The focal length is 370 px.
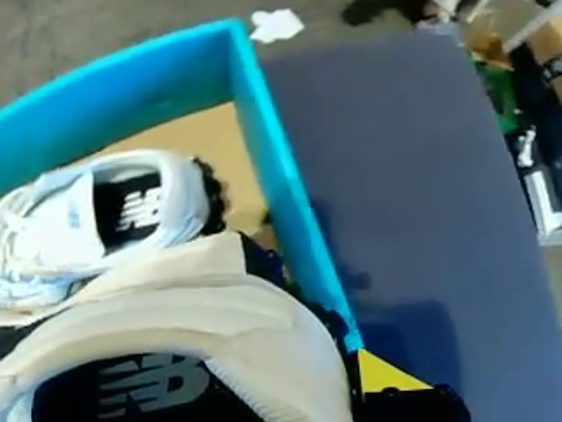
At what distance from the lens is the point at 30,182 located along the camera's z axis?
33.9 centimetres

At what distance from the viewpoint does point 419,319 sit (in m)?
0.37

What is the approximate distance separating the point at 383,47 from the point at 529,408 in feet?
1.74

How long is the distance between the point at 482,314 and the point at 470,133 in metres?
0.23

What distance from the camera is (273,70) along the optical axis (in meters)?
0.40

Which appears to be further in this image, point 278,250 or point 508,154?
point 508,154

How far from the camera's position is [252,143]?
32.4 centimetres

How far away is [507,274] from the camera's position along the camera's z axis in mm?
390

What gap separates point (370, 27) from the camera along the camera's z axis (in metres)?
1.31

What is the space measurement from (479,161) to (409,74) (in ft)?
0.46

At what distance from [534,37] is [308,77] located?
3.391 ft

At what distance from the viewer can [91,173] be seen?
264mm

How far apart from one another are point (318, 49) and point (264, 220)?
0.21 metres

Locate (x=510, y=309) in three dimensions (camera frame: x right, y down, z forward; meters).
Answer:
(0.284, 0.125, 0.384)

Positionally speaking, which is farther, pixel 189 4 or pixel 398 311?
pixel 189 4

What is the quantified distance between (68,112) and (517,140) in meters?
1.23

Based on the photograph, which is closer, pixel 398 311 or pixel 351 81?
pixel 398 311

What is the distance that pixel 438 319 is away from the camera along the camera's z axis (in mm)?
374

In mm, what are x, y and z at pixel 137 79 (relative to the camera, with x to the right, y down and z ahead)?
(-118, -104, 266)

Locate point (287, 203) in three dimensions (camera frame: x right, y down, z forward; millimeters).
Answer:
(4, -6, 264)

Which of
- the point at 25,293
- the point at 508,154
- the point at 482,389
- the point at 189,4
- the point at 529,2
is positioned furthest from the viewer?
the point at 529,2

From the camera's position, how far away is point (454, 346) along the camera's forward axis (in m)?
0.37

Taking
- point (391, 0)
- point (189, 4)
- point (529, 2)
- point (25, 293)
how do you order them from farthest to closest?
1. point (529, 2)
2. point (391, 0)
3. point (189, 4)
4. point (25, 293)
